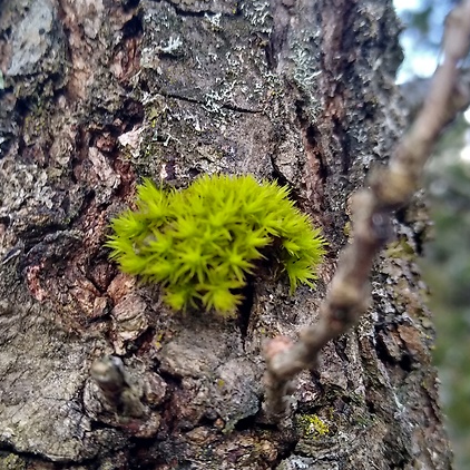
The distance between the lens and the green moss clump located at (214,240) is 0.12 meters.
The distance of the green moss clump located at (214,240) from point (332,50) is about 0.06 meters.
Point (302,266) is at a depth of 0.13 meters.
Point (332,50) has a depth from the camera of 0.15 meters.
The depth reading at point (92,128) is 0.14 meters.
